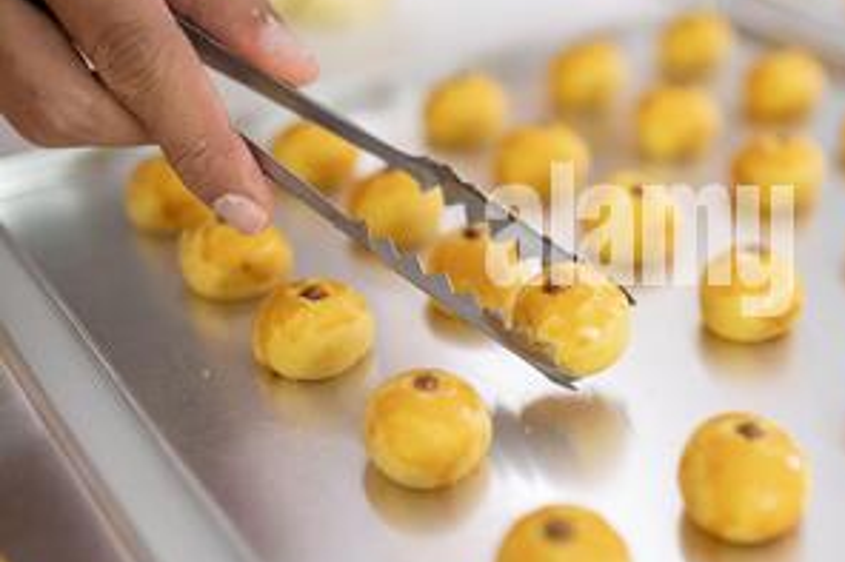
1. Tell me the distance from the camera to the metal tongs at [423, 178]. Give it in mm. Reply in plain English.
Somewhere near 527 millimeters.
